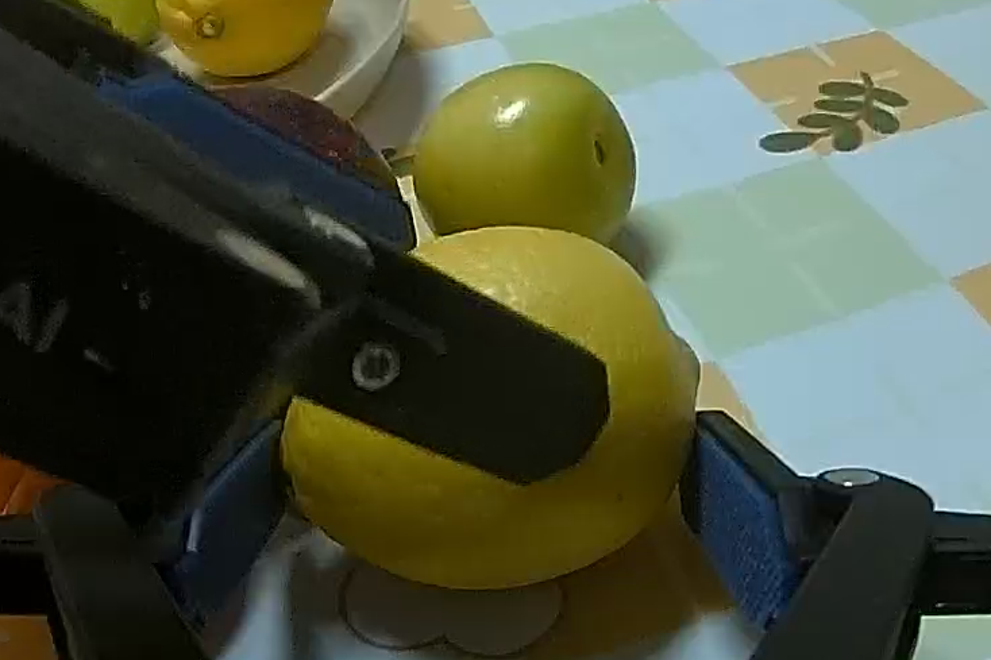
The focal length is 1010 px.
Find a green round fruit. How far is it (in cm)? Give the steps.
Location: (525, 143)
Edges: (418, 144), (633, 155)
Size in pixels = sqrt((633 - 418)^2 + (155 - 144)^2) = 215 px
Real size: about 4.4 cm
Distance from the camera = focal length * real size / size in pixels = 1010 * 4.4 / 215 = 20.7 cm
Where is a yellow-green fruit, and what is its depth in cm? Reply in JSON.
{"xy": [420, 516], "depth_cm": 11.5}
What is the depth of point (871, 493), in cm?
8.9
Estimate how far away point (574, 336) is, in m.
0.120
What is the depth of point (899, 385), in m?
0.174
